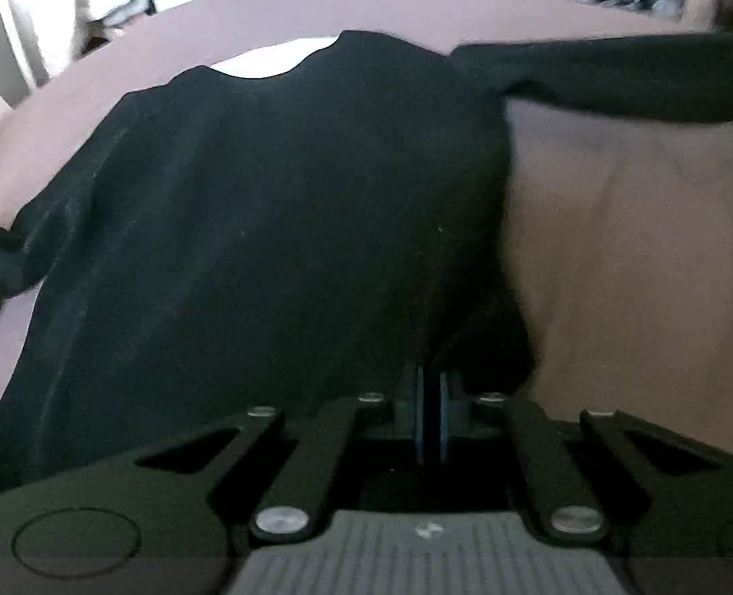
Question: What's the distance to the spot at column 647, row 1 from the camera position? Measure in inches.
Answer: Estimated at 79.0in.

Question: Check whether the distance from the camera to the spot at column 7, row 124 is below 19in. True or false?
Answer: False.

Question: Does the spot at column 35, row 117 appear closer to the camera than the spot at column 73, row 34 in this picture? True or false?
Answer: True.

